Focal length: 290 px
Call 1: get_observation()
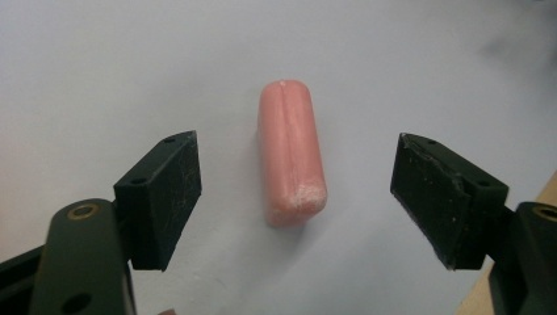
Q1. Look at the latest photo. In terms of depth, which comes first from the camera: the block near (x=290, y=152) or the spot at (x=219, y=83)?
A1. The block near (x=290, y=152)

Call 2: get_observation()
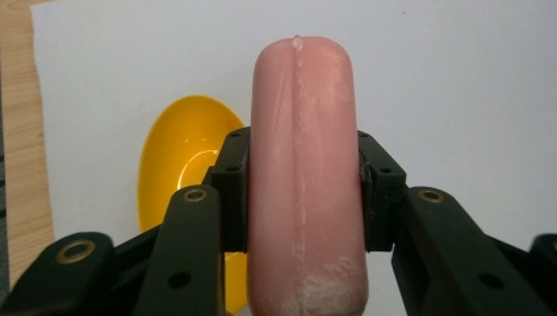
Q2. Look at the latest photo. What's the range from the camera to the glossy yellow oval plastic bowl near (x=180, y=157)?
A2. 0.189 metres

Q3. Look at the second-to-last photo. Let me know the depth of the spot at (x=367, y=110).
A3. 0.220 metres

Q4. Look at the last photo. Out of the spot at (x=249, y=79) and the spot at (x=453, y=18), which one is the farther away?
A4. The spot at (x=453, y=18)

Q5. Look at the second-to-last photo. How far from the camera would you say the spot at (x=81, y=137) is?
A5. 0.193 metres

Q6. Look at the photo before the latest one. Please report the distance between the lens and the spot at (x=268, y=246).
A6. 0.178 metres

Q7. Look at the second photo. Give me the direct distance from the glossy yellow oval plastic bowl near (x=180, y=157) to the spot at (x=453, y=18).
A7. 0.311 metres

